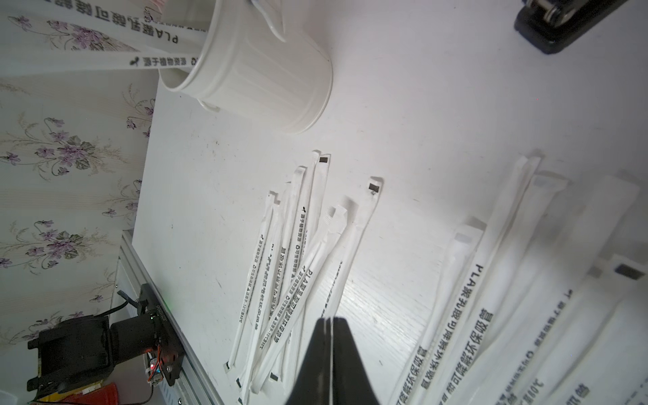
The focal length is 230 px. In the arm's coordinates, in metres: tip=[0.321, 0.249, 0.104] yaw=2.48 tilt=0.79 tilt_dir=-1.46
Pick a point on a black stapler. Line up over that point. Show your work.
Black stapler: at (552, 23)
Where the gripper would land: (401, 278)
Offset right in the picture ≈ 0.086 m
Offset up in the picture ≈ 0.138 m
Picture right, in the arm's axes = (cos(yaw), sin(yaw)) = (cos(2.48), sin(2.48)) = (-0.789, 0.614)
Picture up, in the arm's axes = (-sin(yaw), cos(yaw)) = (-0.614, -0.789)
Move = offset right × picture right + offset up × picture up = 0.086 × (-0.789, 0.614) + 0.138 × (-0.614, -0.789) = (-0.153, -0.056) m
New position = tip + move = (0.321, 0.249) + (-0.153, -0.056) = (0.168, 0.193) m
Length of the move = √((-0.153)² + (-0.056)²) = 0.163 m
Lined up before the move (within 0.02 m)? 0.163 ≥ 0.02, so no
